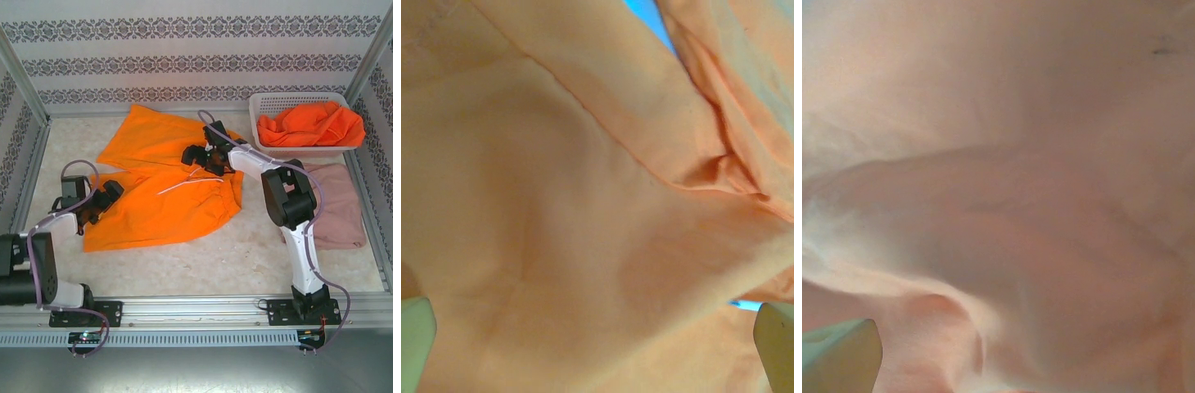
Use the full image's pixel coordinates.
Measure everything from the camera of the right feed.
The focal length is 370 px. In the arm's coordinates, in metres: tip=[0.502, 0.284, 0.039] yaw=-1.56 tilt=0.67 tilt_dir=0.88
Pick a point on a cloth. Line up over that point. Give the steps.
Cloth: at (1060, 213)
Going straight down, the gripper lands at: (1081, 318)
Gap right in the image: about -0.010 m
Gap up in the image: about 0.030 m
Image right, in the arm's axes = (cos(yaw), sin(yaw)) = (cos(-1.56), sin(-1.56)) = (0.011, -1.000)
Image up, in the arm's axes = (-sin(yaw), cos(yaw)) = (1.000, 0.011)
Move = gap right * image right + gap up * image up = -0.010 * (0.011, -1.000) + 0.030 * (1.000, 0.011) = (0.030, 0.010) m
New position = tip + move = (0.502, 0.284) + (0.030, 0.010) = (0.532, 0.294) m
Length of the move = sqrt(0.030^2 + 0.010^2) = 0.032 m
Lined up already (within 0.02 m)? 0.032 >= 0.02, so no
